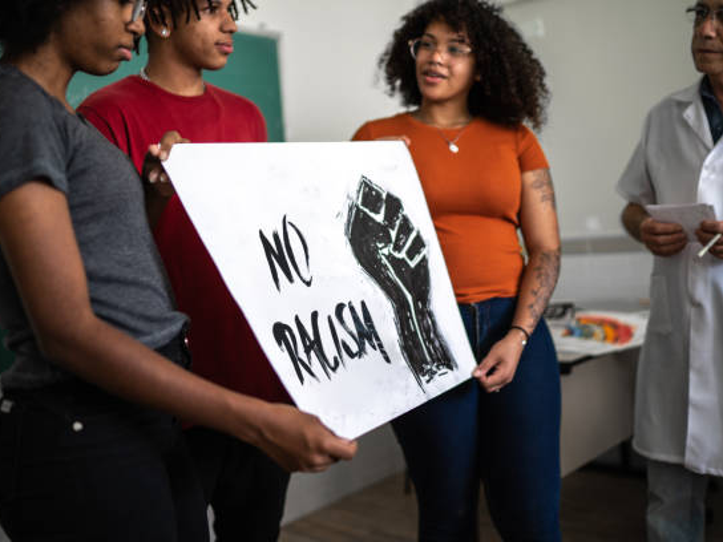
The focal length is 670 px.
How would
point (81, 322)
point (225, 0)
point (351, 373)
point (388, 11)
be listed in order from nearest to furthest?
point (81, 322) < point (351, 373) < point (225, 0) < point (388, 11)

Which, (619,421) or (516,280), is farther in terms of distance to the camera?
(619,421)

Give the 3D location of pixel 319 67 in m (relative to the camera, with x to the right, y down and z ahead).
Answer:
(-0.17, -0.84, 2.73)

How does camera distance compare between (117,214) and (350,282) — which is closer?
(117,214)

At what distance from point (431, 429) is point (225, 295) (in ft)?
1.65

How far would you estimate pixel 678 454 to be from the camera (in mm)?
1817

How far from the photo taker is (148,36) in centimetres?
119

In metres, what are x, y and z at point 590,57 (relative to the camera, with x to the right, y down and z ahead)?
(1.04, -0.97, 3.07)

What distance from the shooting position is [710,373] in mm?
1733

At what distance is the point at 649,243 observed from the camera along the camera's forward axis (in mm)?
1805

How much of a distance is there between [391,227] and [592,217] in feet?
7.37

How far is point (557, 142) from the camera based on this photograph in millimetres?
3219

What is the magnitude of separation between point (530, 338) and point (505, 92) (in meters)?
0.55

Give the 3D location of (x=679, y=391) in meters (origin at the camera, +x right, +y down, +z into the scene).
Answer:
(0.86, 0.32, 1.82)

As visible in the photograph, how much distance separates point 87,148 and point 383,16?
8.28ft

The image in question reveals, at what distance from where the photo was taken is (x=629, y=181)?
6.48ft

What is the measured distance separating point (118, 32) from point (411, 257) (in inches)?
23.5

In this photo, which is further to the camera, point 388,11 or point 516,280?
point 388,11

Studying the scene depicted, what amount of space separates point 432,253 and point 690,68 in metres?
2.20

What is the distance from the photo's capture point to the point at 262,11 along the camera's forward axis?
96.7 inches

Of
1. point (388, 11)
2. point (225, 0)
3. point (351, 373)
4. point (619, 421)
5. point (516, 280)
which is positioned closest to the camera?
point (351, 373)

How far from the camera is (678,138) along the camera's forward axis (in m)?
1.82

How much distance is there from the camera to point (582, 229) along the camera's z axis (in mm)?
3187
